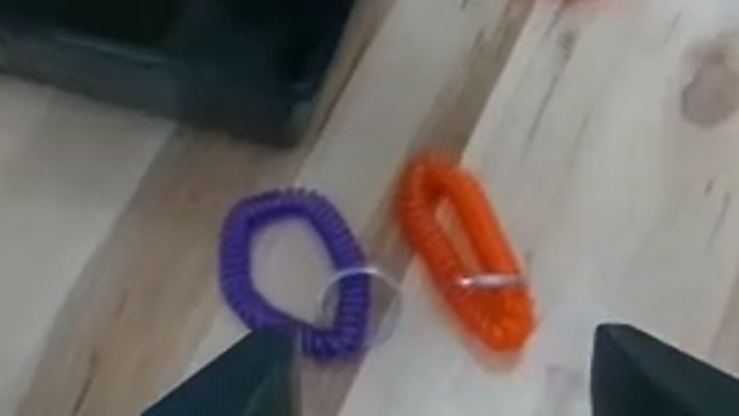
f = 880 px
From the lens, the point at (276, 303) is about 0.253 m away.
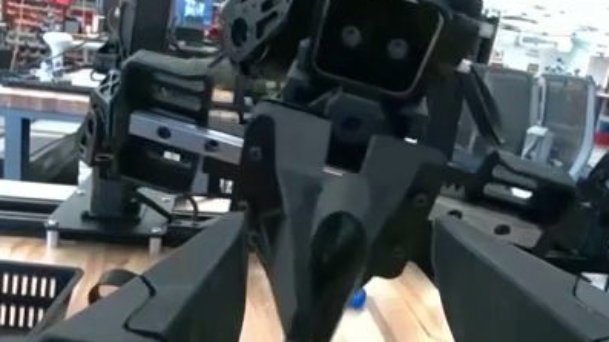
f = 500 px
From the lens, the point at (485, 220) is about 0.200 m away.
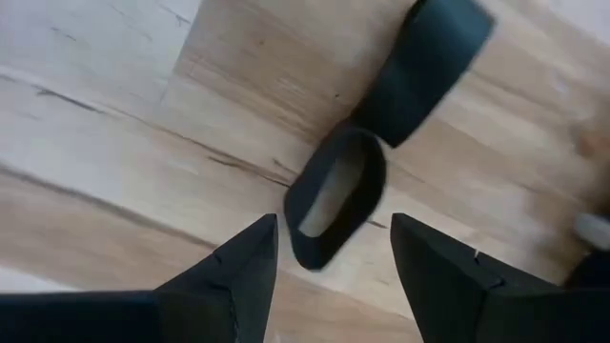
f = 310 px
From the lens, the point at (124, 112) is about 0.108 m away.
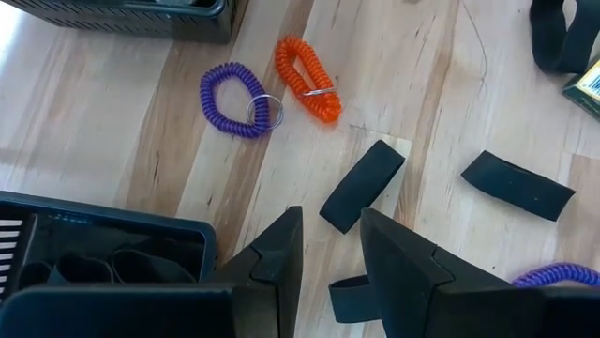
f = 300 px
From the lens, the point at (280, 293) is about 0.062 m away.
